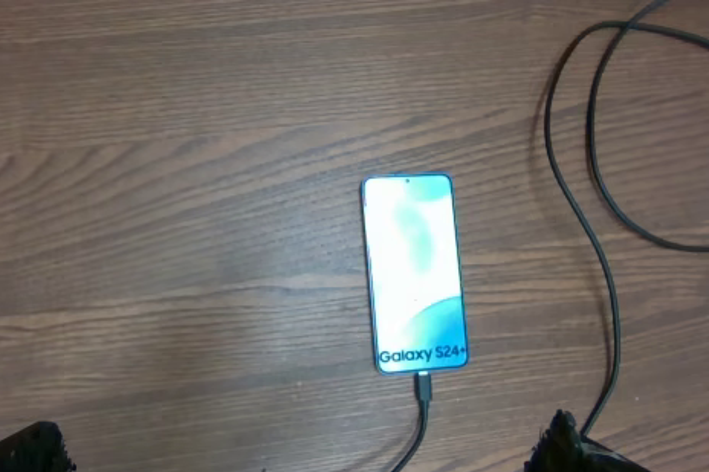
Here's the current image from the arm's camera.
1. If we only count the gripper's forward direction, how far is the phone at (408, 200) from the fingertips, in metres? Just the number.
0.317
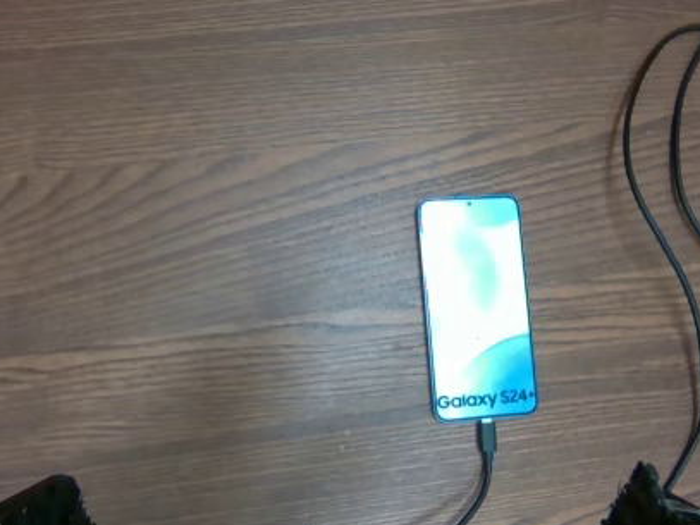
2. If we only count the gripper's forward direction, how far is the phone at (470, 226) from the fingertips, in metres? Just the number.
0.317
